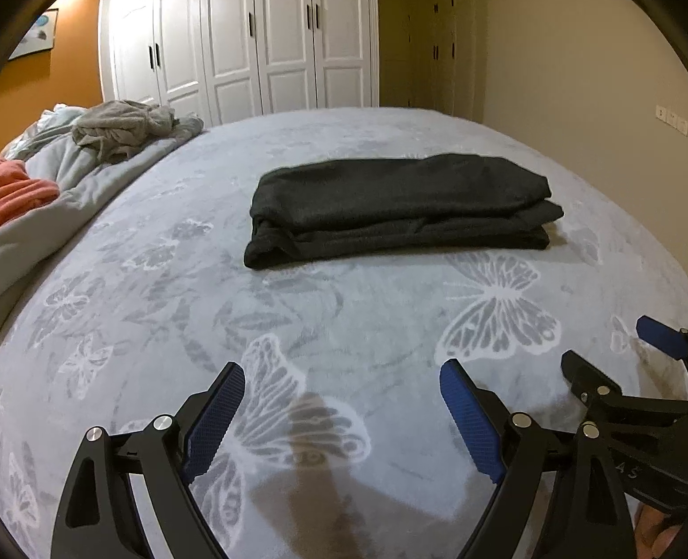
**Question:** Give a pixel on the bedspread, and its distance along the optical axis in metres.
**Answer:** (342, 327), 0.176 meters

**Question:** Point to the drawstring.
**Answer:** no drawstring in view

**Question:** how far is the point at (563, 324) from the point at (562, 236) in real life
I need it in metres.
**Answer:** 0.168 meters

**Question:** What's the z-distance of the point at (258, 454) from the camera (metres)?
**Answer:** 0.114 meters

